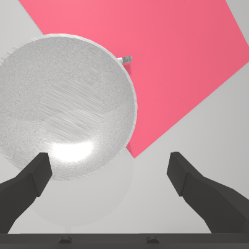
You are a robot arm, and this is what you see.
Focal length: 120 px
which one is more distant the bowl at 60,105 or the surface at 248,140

surface at 248,140

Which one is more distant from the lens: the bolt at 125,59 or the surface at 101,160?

bolt at 125,59

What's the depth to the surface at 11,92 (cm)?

10.5

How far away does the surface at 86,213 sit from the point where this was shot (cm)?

15.9

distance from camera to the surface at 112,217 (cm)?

17.0

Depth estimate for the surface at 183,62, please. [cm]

19.3

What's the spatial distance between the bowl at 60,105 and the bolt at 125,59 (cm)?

10.1

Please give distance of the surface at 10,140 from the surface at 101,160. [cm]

9.0

